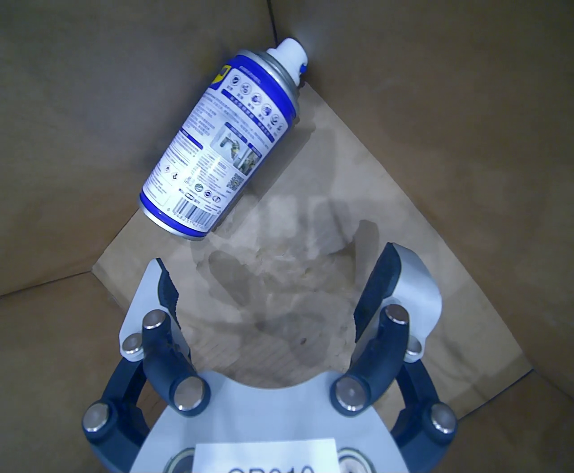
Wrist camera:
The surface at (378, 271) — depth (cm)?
It's about 9.0 centimeters away.
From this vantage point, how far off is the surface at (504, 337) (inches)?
Around 5.9 inches.
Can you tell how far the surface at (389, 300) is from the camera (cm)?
Looks like 7.6 centimeters.
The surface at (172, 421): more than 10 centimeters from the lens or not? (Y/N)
N
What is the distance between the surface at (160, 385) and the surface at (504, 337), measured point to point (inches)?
Around 8.7 inches.
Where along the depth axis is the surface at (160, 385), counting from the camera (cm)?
Close to 6.2 centimeters.
